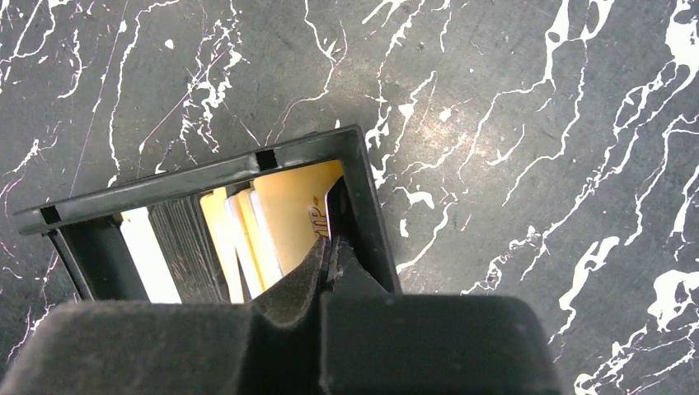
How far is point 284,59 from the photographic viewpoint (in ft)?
0.632

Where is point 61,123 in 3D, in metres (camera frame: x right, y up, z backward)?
(-0.170, 0.046, -0.208)

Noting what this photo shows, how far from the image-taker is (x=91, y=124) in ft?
0.681

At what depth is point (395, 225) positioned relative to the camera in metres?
0.211

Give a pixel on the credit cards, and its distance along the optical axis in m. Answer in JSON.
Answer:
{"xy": [239, 239], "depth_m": 0.185}

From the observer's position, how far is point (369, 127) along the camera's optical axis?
0.198 meters

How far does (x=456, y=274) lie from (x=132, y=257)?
19.5 centimetres

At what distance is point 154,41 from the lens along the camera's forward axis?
195 millimetres

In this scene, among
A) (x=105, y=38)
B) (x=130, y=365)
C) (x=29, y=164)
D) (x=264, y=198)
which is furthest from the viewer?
(x=29, y=164)

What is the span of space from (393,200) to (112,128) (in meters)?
0.170

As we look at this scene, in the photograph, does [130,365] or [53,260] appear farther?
[53,260]

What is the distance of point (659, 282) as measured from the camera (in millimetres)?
210

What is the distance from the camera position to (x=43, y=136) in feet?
0.692

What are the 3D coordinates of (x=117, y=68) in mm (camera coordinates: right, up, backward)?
(-131, 75, -199)

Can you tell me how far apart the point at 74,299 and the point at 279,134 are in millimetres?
181

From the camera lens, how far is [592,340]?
0.221 meters

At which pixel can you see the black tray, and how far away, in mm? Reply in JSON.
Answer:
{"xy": [207, 171], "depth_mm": 158}

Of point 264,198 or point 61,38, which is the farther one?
point 61,38

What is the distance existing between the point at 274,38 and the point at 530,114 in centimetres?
14.4
